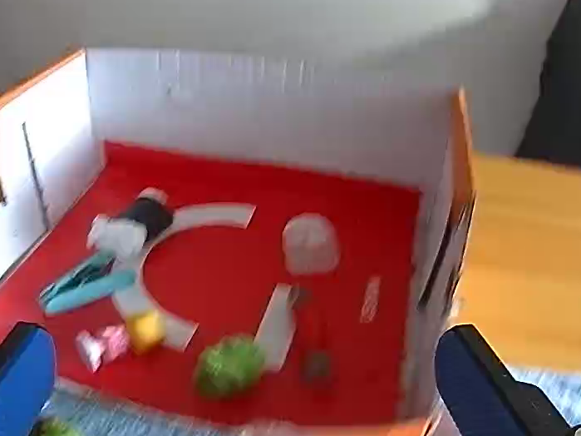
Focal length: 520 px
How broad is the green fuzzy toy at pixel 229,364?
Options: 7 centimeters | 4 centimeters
4 centimeters
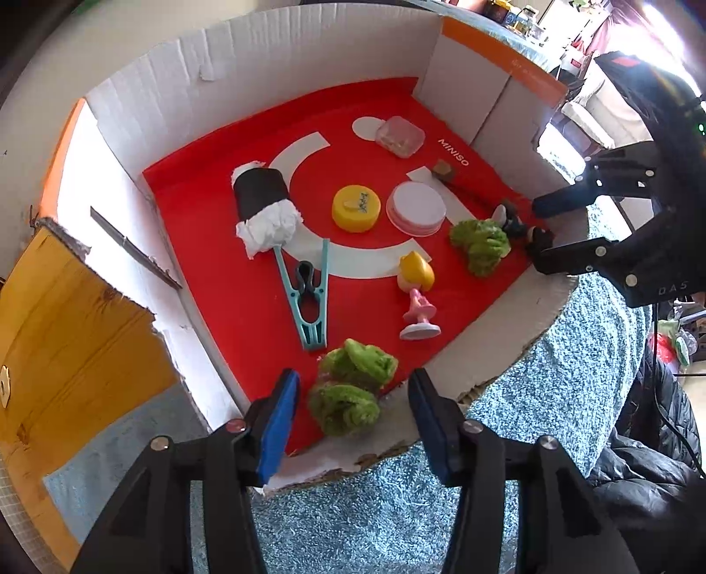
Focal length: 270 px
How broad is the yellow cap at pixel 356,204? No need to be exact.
3 centimeters.
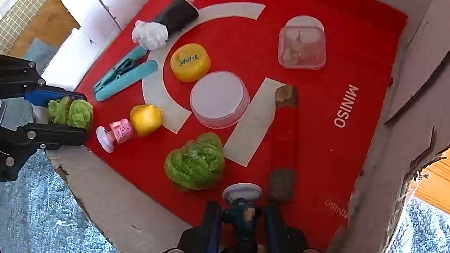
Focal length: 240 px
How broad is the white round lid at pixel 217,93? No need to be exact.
4 centimeters.
